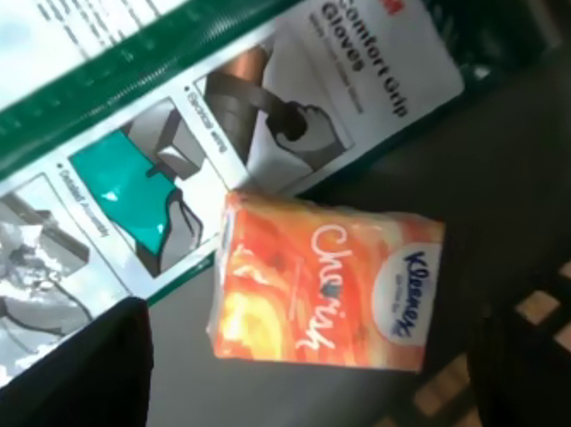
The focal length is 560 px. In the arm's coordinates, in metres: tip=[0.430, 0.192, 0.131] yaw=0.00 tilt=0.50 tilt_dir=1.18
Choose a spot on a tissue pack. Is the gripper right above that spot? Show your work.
Tissue pack: pixel (320, 274)
Going straight down, the gripper lands at: (251, 242)
Offset right in the image ≈ 0.022 m
Offset up in the image ≈ -0.010 m
Image right, in the arm's axes = (cos(yaw), sin(yaw)) = (cos(0.00), sin(0.00)) = (1.000, 0.000)
Image up, in the arm's axes = (-sin(yaw), cos(yaw)) = (0.000, 1.000)
Move = offset right × image right + offset up × image up = 0.022 × (1.000, 0.000) + (-0.010) × (0.000, 1.000) = (0.022, -0.010) m
New position = tip + move = (0.430, 0.192) + (0.022, -0.010) = (0.452, 0.182) m
Distance to move = √(0.022² + (-0.010)²) = 0.024 m
Lined up (within 0.02 m)? 0.024 ≥ 0.02, so no
